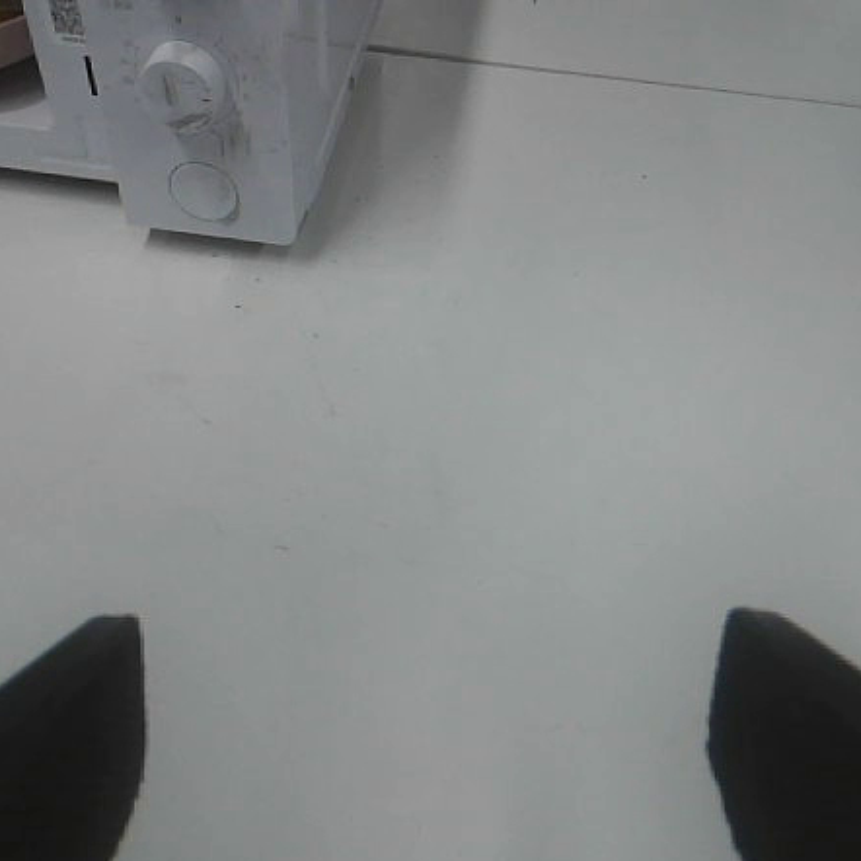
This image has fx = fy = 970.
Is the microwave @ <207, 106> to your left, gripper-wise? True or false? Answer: true
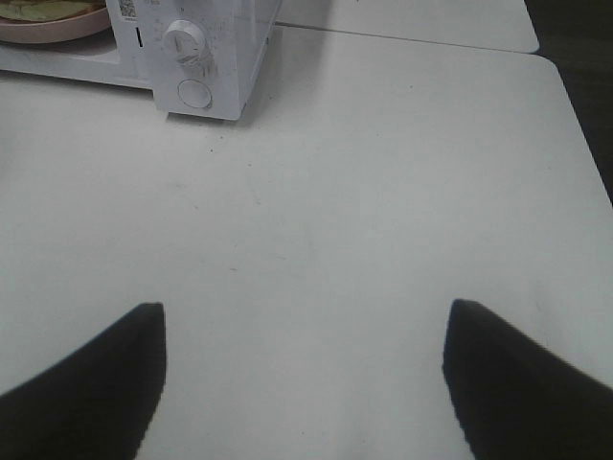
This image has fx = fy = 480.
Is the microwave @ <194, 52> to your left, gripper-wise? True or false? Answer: true
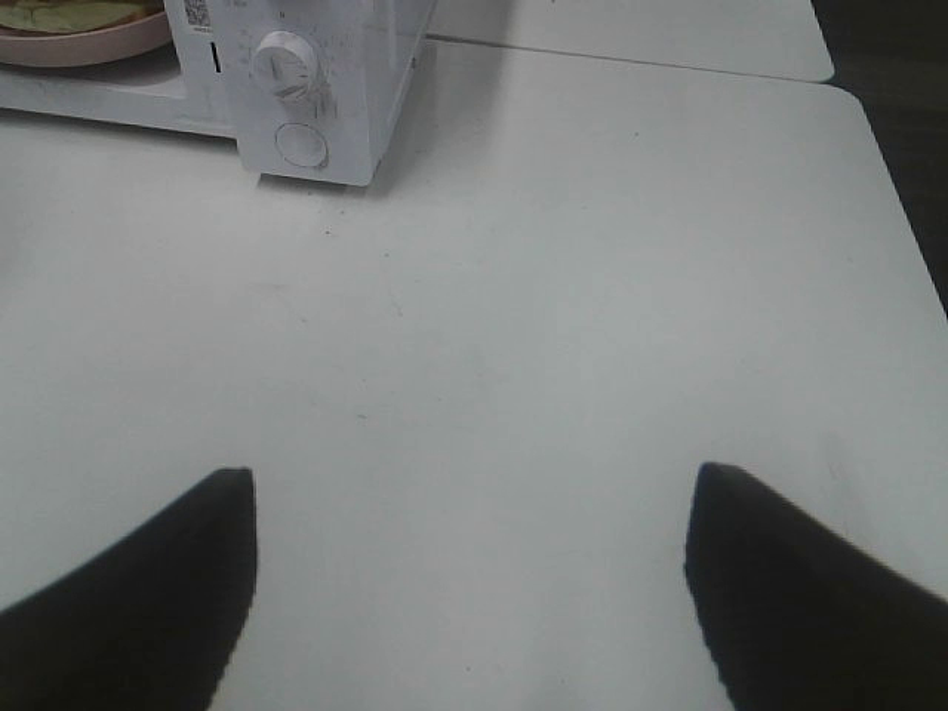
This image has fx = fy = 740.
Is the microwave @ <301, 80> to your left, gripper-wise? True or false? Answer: true
